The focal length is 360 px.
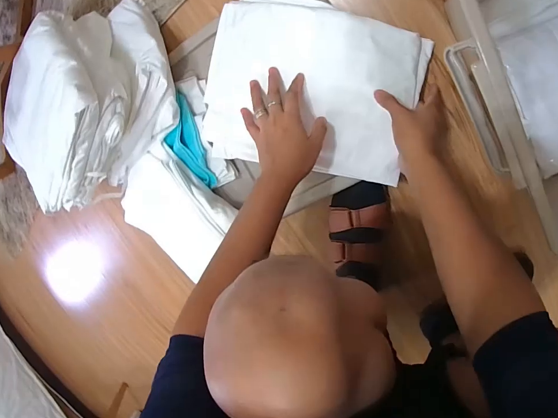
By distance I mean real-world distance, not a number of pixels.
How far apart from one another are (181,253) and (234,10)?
1.605 ft

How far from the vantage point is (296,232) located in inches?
24.82

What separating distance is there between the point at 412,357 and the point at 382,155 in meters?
0.319

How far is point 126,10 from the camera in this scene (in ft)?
1.630

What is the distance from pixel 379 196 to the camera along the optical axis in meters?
0.534

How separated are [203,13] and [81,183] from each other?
0.336 metres

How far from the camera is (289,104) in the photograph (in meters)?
0.435

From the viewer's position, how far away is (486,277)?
268mm

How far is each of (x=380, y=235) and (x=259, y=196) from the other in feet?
0.769

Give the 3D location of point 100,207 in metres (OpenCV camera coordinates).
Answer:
(-0.429, -0.003, 0.772)

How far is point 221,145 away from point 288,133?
0.137 m

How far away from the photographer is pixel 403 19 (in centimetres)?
43.0

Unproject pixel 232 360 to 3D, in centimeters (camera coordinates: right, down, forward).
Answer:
(-3.2, 9.4, 20.7)

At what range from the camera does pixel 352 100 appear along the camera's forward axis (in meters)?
0.450

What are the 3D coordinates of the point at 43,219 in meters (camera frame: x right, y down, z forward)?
(-0.697, 0.029, 0.873)

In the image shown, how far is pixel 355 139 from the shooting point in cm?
46.1

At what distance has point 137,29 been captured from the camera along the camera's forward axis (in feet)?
1.592
